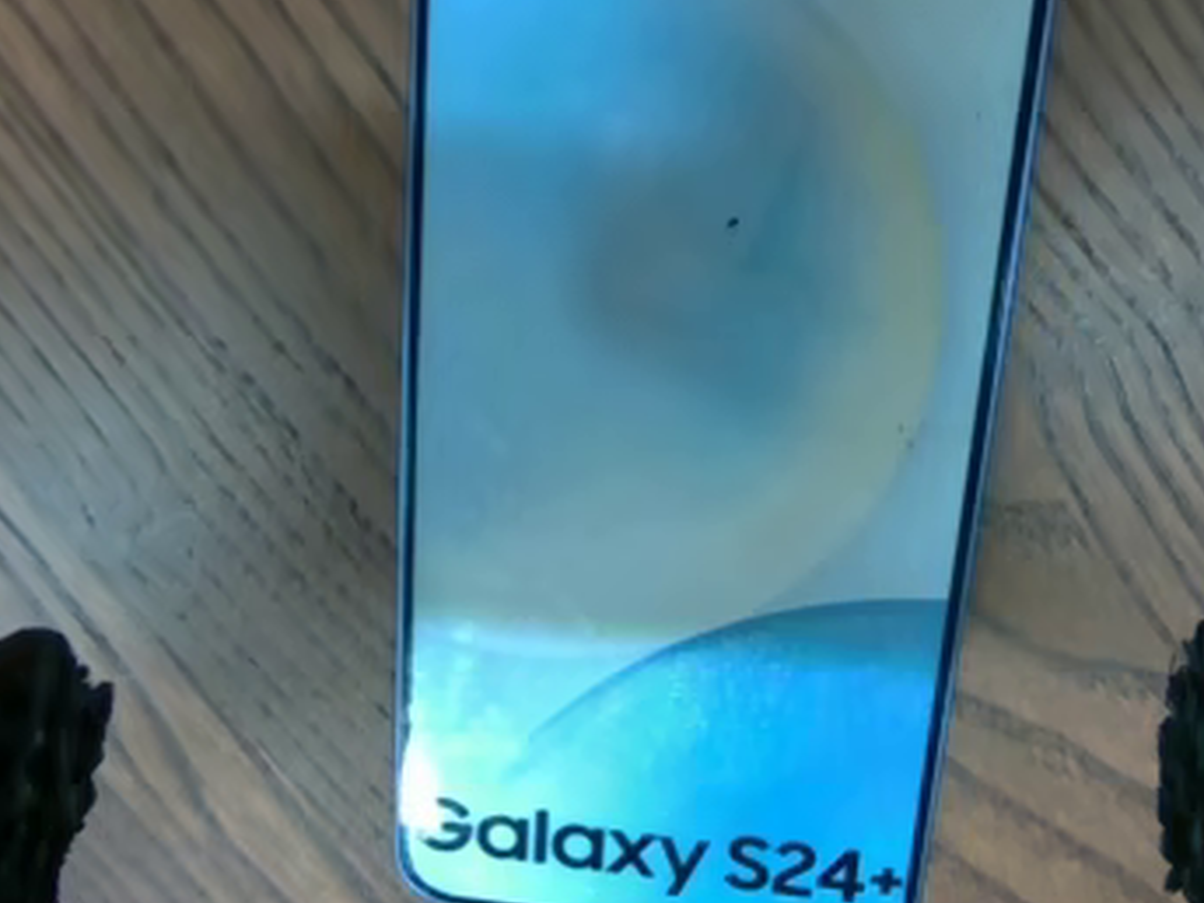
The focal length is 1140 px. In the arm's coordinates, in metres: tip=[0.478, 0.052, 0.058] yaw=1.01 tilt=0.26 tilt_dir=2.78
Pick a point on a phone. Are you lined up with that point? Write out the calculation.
Phone: pixel (712, 295)
Spot straight below the gripper: (658, 470)
Gap right in the picture ~ 0.007 m
Gap up in the picture ~ 0.023 m
Picture right, in the arm's axes = (cos(yaw), sin(yaw)) = (cos(1.01), sin(1.01)) = (0.532, 0.847)
Picture up, in the arm's axes = (-sin(yaw), cos(yaw)) = (-0.847, 0.532)
Move = gap right * picture right + gap up * picture up = 0.007 * (0.532, 0.847) + 0.023 * (-0.847, 0.532) = (-0.016, 0.018) m
Goal = tip + move = (0.478, 0.052) + (-0.016, 0.018) = (0.462, 0.070) m
Distance to move = sqrt((-0.016)**2 + 0.018**2) = 0.024 m
Lined up (within 0.02 m)? 0.024 >= 0.02, so no
